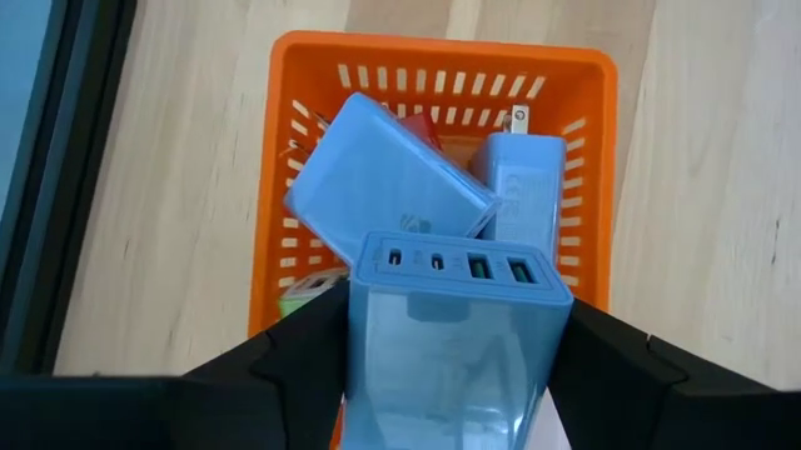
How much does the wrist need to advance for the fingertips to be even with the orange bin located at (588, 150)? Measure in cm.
Approximately 4.3cm
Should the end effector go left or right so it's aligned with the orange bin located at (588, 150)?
Right
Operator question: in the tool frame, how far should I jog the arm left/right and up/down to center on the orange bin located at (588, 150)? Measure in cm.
5.3cm right, then 3.3cm up
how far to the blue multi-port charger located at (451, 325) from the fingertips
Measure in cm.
Approximately 2.9cm
